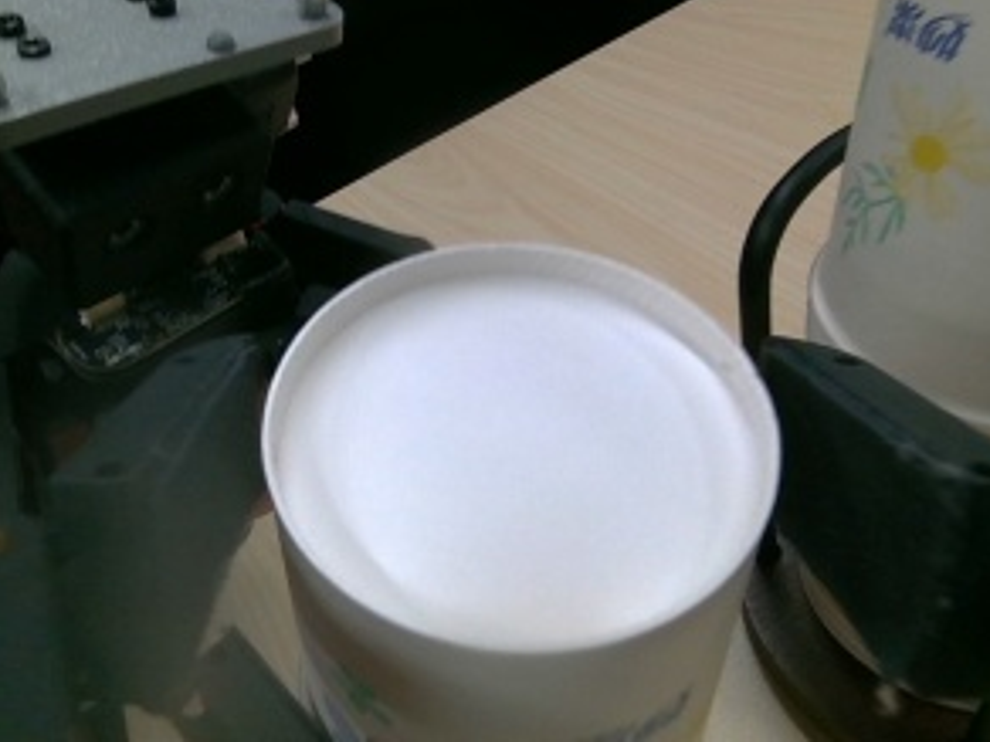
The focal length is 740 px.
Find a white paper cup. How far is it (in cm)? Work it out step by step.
Pixel: (523, 438)
Edge pixels: (272, 492), (774, 492)
Size in pixels = 774 - 272 = 502 px
Real size ≈ 5.0 cm
Depth = focal length · real size / size in pixels = 740 · 5.0 / 502 = 7.4 cm
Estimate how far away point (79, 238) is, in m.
0.12
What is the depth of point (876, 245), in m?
0.12
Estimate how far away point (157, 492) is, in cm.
7.0
